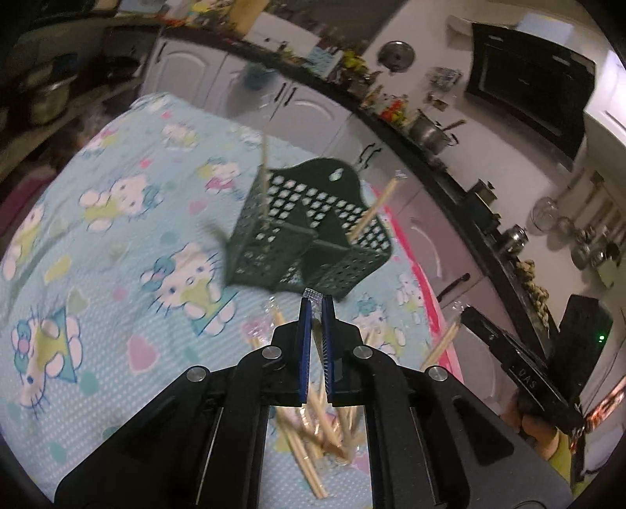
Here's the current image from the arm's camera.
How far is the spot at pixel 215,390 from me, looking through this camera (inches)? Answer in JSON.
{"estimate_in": 2.4}
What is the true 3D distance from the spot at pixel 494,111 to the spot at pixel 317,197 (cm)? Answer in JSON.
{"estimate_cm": 148.1}
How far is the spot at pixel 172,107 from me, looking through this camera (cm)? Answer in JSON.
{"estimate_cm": 44.8}
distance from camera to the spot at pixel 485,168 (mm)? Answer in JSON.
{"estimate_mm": 1037}
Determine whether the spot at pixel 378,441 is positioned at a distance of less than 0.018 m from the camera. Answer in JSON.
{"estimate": false}
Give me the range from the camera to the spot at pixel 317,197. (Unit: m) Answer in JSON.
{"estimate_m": 0.293}
